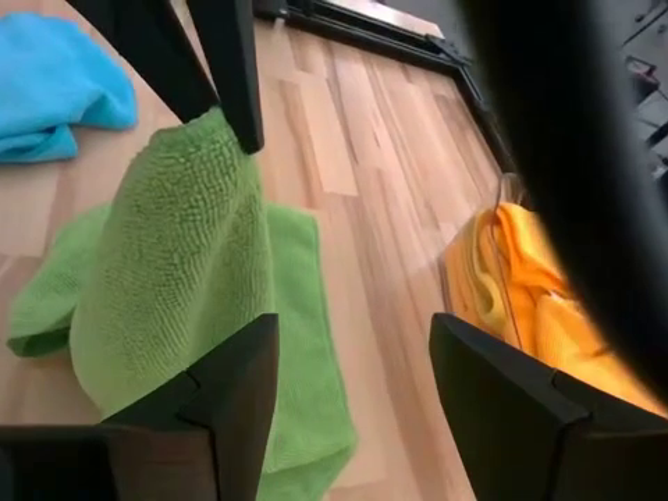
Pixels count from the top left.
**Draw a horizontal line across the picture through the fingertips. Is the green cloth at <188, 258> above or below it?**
In the picture, the green cloth at <188, 258> is above the fingertips.

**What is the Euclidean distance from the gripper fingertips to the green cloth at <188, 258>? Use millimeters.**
The straight-line distance between the gripper tips and the green cloth at <188, 258> is 61 mm.

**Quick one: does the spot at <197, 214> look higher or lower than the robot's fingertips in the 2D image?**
In the 2D image, the spot at <197, 214> appears higher than the robot's fingertips.

